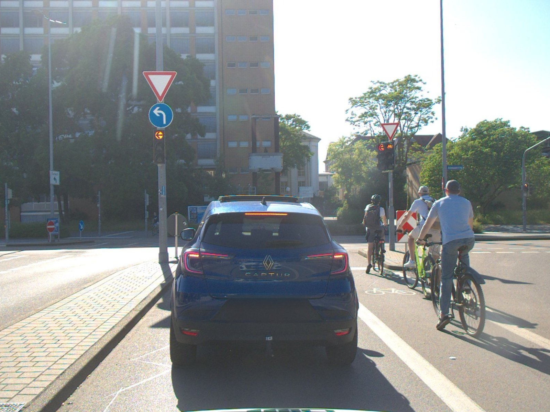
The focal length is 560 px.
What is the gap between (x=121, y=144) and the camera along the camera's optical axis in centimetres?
5000

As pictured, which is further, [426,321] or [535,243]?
[535,243]

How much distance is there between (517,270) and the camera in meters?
13.1

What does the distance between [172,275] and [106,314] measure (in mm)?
4115

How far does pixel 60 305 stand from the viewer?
780 cm

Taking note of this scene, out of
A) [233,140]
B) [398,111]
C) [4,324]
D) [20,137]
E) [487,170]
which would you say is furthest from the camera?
[233,140]

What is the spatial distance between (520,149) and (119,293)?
3949 centimetres

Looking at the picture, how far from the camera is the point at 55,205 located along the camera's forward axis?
6554 centimetres

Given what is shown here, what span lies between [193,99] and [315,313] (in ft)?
200

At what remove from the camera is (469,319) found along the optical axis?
23.5 feet

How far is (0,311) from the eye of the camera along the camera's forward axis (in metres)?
8.09

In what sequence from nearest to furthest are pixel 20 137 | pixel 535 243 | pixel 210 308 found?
pixel 210 308 < pixel 535 243 < pixel 20 137

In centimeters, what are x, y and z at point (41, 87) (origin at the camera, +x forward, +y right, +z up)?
(4912, -2094, 1017)

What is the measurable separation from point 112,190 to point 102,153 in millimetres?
3393

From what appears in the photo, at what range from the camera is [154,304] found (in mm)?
8352

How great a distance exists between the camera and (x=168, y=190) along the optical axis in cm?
5285

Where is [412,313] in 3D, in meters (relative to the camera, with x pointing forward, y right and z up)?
(8.01, 1.97, -1.47)

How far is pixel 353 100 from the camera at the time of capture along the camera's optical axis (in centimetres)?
6911

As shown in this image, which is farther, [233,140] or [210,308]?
[233,140]

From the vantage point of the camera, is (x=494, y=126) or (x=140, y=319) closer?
(x=140, y=319)

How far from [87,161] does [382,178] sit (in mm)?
25936

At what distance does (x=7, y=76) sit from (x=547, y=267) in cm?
4874

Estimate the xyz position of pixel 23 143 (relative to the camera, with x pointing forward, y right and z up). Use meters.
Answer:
(48.18, -22.04, 5.25)
